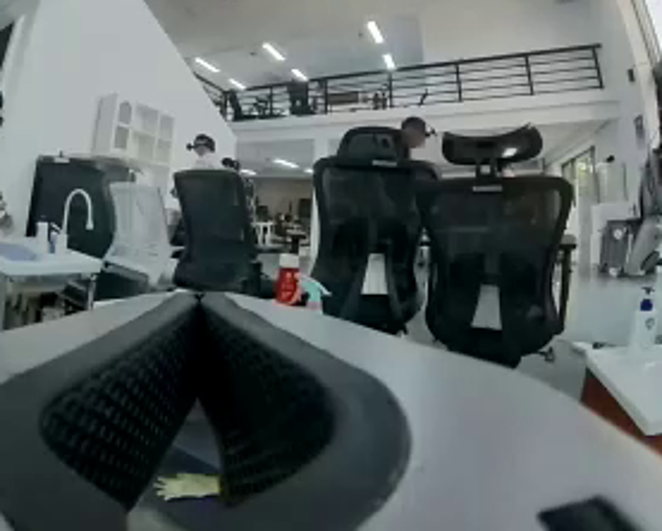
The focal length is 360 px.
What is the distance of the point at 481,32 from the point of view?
5006 mm

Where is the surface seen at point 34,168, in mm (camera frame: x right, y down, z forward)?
(-1840, -485, 1730)

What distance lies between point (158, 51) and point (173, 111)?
78.4 centimetres

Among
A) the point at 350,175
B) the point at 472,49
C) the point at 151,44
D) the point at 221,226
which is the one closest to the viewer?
the point at 350,175

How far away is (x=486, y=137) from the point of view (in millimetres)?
1151

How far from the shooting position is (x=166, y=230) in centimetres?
177.0

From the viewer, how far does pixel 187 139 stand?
13.433ft

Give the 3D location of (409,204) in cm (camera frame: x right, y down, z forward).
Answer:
(31.5, -22.7, 149.8)

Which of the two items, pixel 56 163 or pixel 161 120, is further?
pixel 161 120

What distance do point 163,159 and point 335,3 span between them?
14.196 ft

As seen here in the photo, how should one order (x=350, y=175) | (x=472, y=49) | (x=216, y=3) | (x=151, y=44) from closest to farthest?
(x=350, y=175), (x=151, y=44), (x=472, y=49), (x=216, y=3)

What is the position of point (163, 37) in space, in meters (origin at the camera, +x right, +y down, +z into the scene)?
(-1.923, -2.707, 3.438)

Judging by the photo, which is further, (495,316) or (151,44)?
(151,44)

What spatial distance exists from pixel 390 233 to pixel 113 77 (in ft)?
10.457

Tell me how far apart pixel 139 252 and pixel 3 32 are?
2.787 meters

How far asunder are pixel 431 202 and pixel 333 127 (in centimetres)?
456.8

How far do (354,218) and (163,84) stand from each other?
3443 millimetres

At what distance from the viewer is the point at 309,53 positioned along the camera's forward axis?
20.821 feet

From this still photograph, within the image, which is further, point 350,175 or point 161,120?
point 161,120

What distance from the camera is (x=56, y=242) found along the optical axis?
4.811 feet

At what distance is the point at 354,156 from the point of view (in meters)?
1.380

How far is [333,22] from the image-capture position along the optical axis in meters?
5.507

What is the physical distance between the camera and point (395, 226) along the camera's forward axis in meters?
1.533
